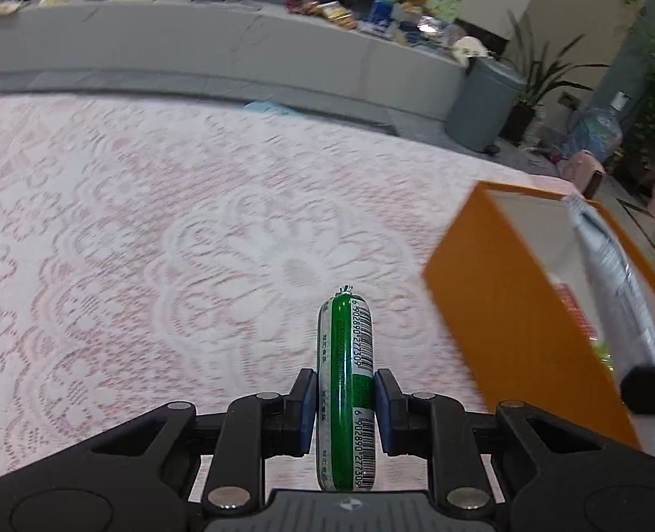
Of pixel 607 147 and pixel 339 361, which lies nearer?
pixel 339 361

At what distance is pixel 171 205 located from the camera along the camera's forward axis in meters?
0.36

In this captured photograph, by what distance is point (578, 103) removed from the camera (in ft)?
6.46

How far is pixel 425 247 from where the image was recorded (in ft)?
1.37

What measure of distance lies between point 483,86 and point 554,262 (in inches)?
51.02

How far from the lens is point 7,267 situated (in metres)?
0.26

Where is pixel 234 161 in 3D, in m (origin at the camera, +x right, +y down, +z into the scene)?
(-0.103, -0.115, 0.435)

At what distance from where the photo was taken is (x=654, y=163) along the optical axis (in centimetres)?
192.9

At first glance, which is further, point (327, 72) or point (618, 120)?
point (618, 120)

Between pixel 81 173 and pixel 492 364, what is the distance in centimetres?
42.6

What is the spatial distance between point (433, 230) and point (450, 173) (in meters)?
0.15

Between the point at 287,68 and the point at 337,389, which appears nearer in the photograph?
the point at 337,389

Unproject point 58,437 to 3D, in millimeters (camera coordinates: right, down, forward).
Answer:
(-171, 104, 198)

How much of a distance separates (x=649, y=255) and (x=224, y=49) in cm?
218.5

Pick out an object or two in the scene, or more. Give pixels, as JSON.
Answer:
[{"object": "pink lace cloth", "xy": [131, 224]}]

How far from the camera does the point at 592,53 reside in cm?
170.1

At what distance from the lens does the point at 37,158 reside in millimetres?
358

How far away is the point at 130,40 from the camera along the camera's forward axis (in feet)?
4.22
